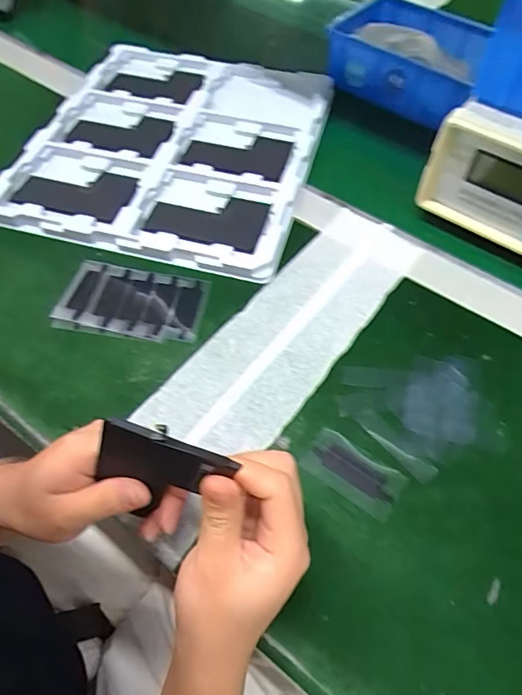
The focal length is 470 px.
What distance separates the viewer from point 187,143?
0.493m

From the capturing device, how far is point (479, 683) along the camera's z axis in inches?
10.15

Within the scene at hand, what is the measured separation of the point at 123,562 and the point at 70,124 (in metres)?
0.460

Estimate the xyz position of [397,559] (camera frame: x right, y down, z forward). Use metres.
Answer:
(0.084, 0.131, 0.289)

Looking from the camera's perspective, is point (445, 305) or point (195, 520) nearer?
point (195, 520)

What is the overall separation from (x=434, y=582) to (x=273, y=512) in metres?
0.131

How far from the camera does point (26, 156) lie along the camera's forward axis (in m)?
0.472

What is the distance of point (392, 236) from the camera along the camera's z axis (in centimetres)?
44.5

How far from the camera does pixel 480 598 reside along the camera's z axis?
0.279 m

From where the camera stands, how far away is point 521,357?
1.221 feet

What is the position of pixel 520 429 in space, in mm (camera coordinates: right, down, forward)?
(187, 59, 337)

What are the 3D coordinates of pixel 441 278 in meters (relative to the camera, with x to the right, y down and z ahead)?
(0.160, -0.061, 0.416)

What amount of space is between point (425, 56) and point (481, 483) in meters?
0.486

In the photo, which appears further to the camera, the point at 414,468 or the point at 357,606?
the point at 414,468

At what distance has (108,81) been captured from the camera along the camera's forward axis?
55.1cm

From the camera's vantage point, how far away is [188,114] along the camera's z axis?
0.514 m

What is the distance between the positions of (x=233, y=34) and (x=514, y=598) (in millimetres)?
913

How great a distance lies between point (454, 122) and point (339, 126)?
0.207m

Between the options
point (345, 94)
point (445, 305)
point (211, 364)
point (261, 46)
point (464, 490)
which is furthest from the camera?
point (261, 46)

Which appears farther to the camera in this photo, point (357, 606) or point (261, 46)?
point (261, 46)

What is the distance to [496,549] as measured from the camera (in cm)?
29.4

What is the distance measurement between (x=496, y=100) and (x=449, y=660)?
1.324 feet

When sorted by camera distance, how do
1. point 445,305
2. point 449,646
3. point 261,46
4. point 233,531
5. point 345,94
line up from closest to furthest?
point 233,531 → point 449,646 → point 445,305 → point 345,94 → point 261,46
